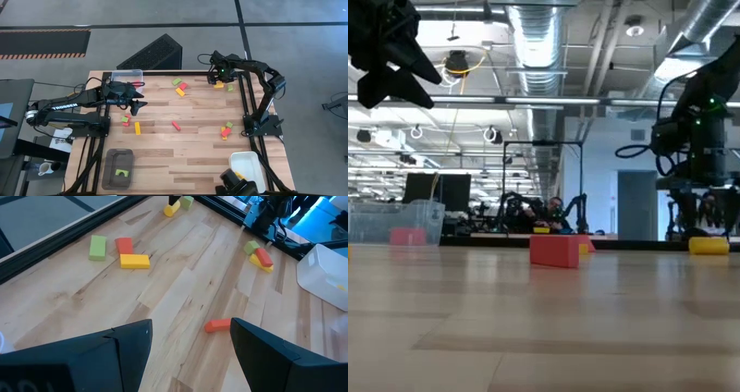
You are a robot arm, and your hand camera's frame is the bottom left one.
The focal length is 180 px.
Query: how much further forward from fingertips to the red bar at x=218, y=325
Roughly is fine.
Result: About 20cm.
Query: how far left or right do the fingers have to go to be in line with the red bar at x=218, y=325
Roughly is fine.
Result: Right by 7cm.
